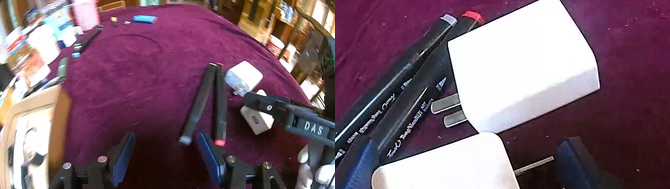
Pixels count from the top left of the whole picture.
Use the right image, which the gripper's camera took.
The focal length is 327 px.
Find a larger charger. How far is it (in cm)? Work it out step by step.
Position in the image: (525, 66)
Edge pixels: (458, 95), (584, 38)
Apparent span = √((584 − 458)² + (95 − 38)²) = 138 px
Actual span ≈ 5.5 cm
Distance from the camera = focal length × actual span ÷ apparent span = 327 × 5.5 ÷ 138 = 13.0 cm
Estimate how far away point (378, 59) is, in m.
0.21
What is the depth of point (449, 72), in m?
0.17
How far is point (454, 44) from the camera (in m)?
0.15
